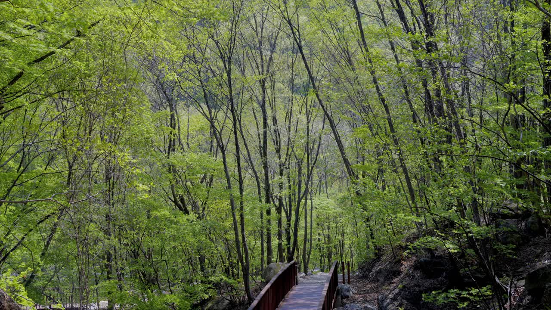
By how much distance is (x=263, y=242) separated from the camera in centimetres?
1822

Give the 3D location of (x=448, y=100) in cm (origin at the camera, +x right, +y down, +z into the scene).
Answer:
(353, -111, 742)

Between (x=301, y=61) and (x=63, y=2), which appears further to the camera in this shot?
(x=301, y=61)

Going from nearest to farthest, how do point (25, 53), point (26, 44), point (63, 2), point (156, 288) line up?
1. point (26, 44)
2. point (25, 53)
3. point (63, 2)
4. point (156, 288)

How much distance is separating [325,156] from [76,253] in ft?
61.7

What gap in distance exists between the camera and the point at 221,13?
1068 cm

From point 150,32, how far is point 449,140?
7848 millimetres

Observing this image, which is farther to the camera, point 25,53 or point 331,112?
point 331,112

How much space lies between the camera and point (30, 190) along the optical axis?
9867 millimetres

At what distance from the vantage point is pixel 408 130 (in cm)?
927

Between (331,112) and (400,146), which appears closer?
(400,146)

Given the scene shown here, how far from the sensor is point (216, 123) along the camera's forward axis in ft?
67.9

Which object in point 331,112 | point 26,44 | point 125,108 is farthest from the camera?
point 331,112

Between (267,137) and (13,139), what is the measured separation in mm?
10874

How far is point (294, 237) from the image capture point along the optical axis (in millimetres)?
15891

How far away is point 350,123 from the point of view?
2072 centimetres

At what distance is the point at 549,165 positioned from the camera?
7.10 m

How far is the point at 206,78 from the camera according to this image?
1550 cm

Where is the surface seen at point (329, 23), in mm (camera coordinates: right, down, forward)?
(2175, -5354, 14734)

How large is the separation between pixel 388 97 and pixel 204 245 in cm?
854

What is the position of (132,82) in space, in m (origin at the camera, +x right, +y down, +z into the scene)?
(-4.61, -2.33, 11.74)

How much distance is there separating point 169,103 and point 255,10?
5.68 metres

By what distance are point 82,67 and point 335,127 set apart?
10.2 metres
